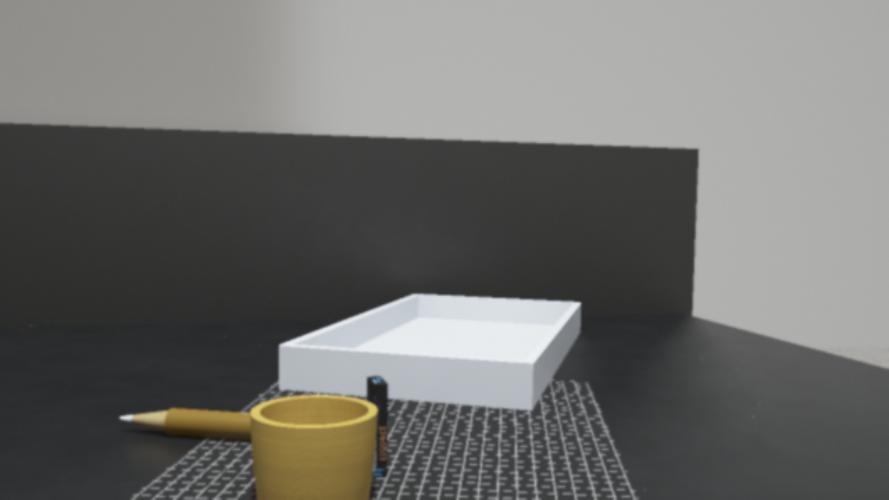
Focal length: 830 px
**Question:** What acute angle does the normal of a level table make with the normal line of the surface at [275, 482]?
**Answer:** around 84°

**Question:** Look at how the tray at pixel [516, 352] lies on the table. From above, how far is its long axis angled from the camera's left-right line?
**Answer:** around 75°

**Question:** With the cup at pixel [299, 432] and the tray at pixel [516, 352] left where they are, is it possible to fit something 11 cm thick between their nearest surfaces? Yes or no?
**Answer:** yes

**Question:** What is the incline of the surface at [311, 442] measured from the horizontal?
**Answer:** around 89°

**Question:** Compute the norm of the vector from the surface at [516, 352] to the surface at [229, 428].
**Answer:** around 36 cm

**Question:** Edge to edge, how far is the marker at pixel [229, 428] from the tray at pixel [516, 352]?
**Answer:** around 12 cm

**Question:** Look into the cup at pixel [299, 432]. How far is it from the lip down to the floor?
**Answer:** around 4 cm

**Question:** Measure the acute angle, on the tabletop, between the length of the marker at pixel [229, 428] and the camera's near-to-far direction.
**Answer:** around 81°

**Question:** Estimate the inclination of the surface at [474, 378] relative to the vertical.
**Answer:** around 0°

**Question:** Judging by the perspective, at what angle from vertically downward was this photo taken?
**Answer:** around 86°

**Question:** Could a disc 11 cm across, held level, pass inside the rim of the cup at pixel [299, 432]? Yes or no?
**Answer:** no

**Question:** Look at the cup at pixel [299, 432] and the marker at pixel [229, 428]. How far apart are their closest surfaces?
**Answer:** around 7 cm

